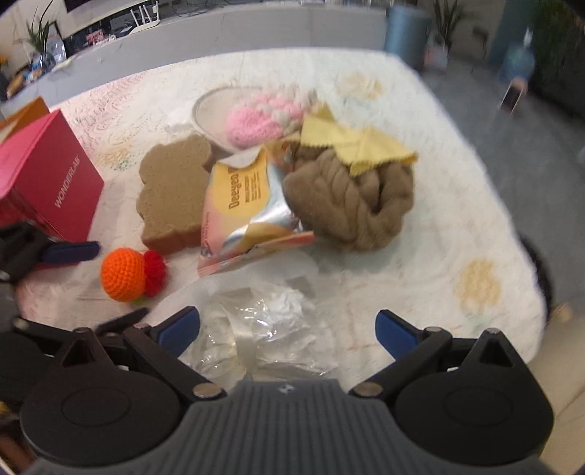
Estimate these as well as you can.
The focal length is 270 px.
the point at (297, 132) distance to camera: 231 millimetres.
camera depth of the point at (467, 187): 259 millimetres.
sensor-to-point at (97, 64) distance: 1202 millimetres.
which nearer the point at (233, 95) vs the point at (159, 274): The point at (159, 274).
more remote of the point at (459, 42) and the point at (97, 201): The point at (459, 42).
